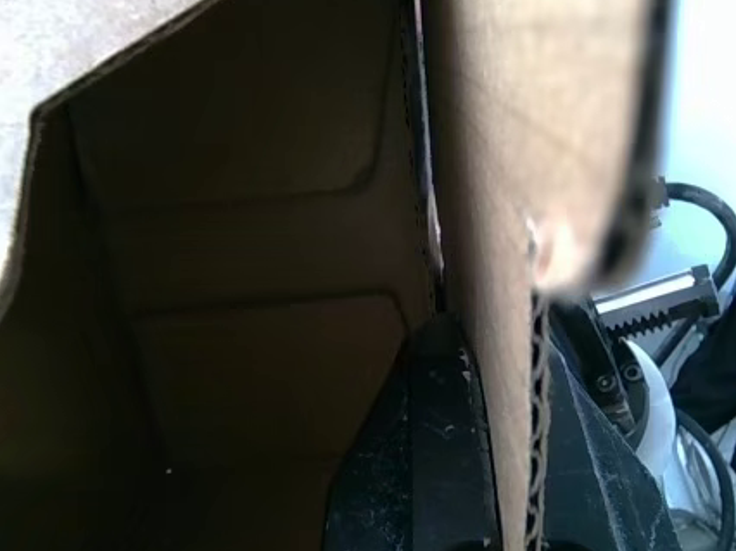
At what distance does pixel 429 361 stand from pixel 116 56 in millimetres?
45

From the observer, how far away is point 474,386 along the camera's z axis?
74 millimetres

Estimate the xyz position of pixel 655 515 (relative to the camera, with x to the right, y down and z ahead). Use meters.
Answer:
(0.028, 0.023, 0.064)

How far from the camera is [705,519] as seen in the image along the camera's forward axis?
25.1 centimetres

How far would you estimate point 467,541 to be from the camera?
6.0cm

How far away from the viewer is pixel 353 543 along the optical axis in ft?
0.20

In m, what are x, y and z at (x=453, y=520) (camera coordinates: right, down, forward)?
(0.008, 0.022, 0.061)

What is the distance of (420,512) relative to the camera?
6.2 cm

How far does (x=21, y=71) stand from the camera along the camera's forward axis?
0.184ft

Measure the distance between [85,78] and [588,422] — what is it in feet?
0.19

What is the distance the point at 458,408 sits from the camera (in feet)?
0.23

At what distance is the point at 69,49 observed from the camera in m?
0.06

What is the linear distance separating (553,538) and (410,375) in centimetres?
2.4

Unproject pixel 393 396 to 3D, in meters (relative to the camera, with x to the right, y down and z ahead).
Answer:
(0.003, 0.013, 0.076)

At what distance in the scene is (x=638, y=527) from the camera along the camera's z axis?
0.205 ft

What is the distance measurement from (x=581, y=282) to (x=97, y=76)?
0.136 feet

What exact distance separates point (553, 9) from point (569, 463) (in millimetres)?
42
